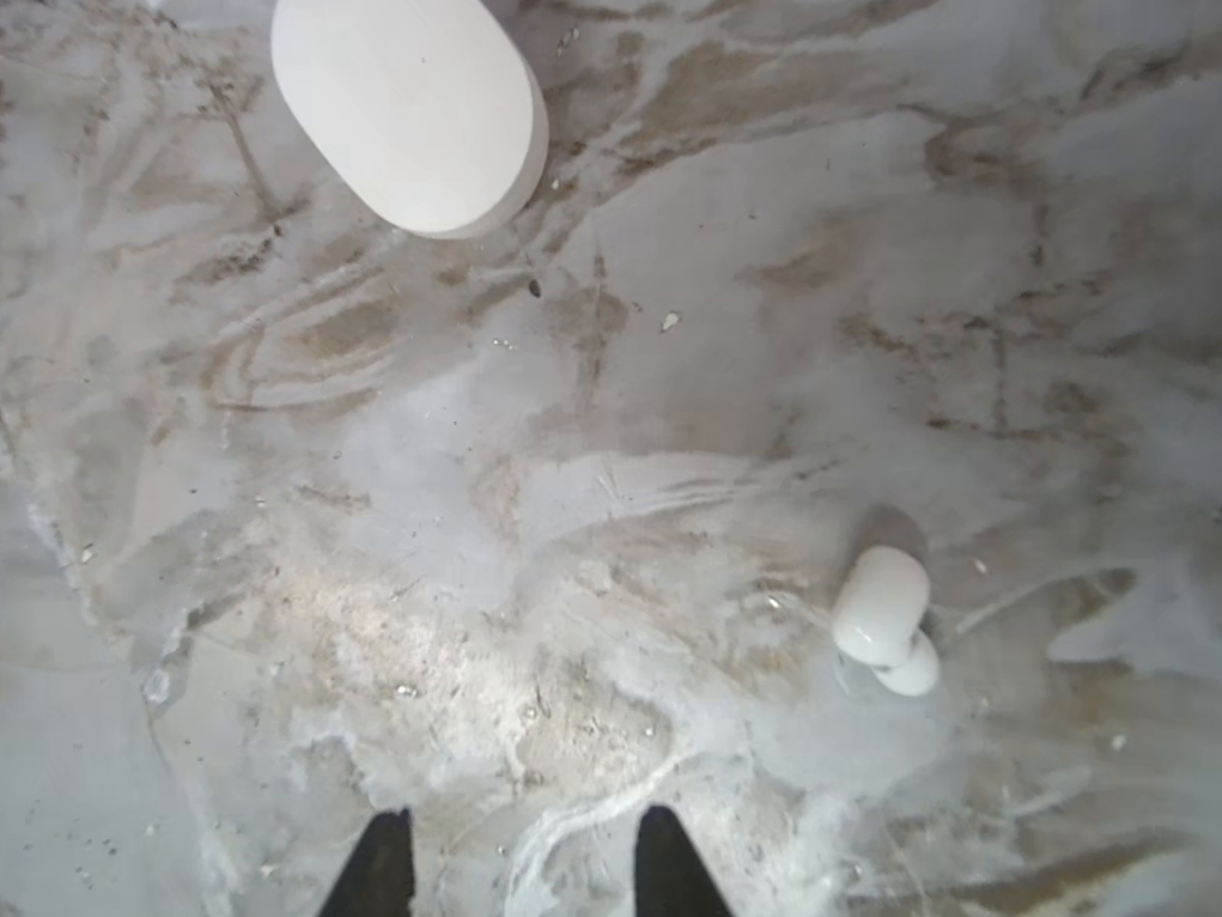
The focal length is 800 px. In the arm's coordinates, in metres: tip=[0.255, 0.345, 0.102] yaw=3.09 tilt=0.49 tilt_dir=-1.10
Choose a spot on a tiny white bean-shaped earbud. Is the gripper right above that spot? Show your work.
Tiny white bean-shaped earbud: pixel (885, 619)
Where the gripper would land: (615, 622)
Offset right in the image ≈ 0.053 m
Offset up in the image ≈ 0.009 m
Image right, in the arm's axes = (cos(yaw), sin(yaw)) = (cos(3.09), sin(3.09)) = (-0.999, 0.052)
Image up, in the arm's axes = (-sin(yaw), cos(yaw)) = (-0.052, -0.999)
Move = offset right · image right + offset up · image up = 0.053 · (-0.999, 0.052) + 0.009 · (-0.052, -0.999) = (-0.053, -0.006) m
Goal = tip + move = (0.255, 0.345) + (-0.053, -0.006) = (0.202, 0.339) m
Length of the move = √((-0.053)² + (-0.006)²) = 0.053 m
Lined up (within 0.02 m)? 0.053 ≥ 0.02, so no
